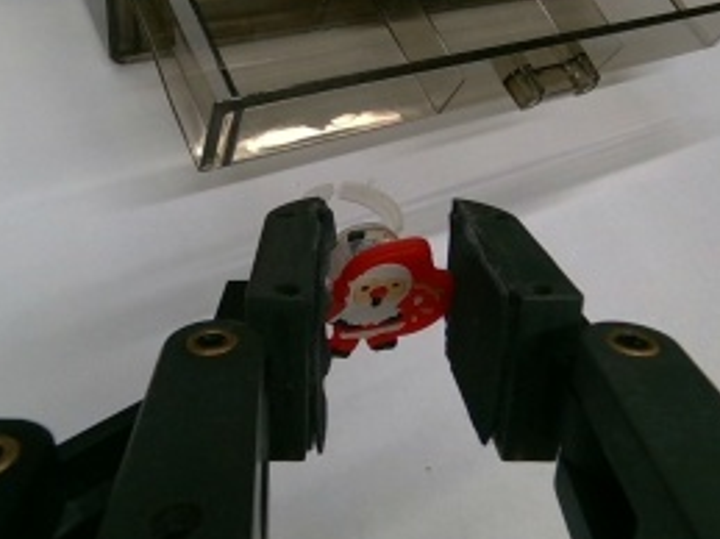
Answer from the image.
**Need depth of the surface at (610, 6) from the camera. Use inches. Tell me briefly.**
The surface at (610, 6) sits about 11.0 in away.

**Distance of the surface at (82, 115) relative to the surface at (407, 137)? Use inches. Tell me briefly.**
That's roughly 4.4 in.

**Which one's nearer, the surface at (407, 137) or the surface at (82, 115)? Tell me briefly.**
The surface at (82, 115) sits closer.

**Work out how far the surface at (234, 490) is from the surface at (43, 493). Use inches. Tell me briefly.**
It comes to 0.8 in.

**Report the depth value at the surface at (435, 515). Use inches. Tell me briefly.**
The depth is 6.6 in.

